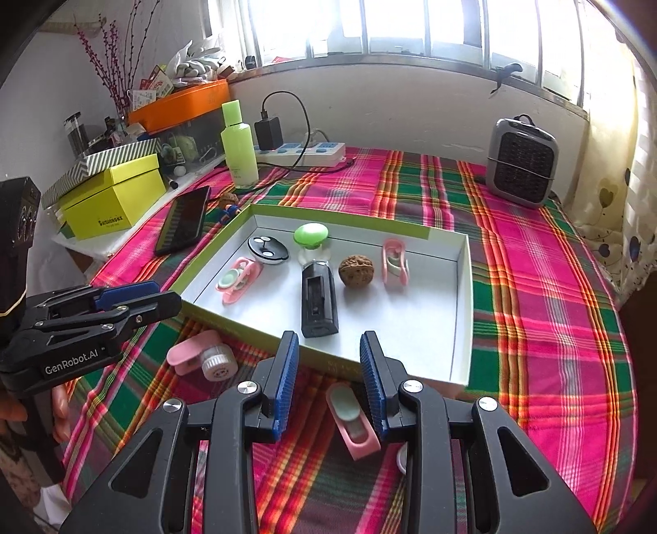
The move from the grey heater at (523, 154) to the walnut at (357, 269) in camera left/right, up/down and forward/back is 266 millimetres left, 174 millimetres down and 47 millimetres back.
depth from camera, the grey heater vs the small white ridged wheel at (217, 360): farther
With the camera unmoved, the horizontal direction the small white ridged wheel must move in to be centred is right.
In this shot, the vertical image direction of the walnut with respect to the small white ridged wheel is up.
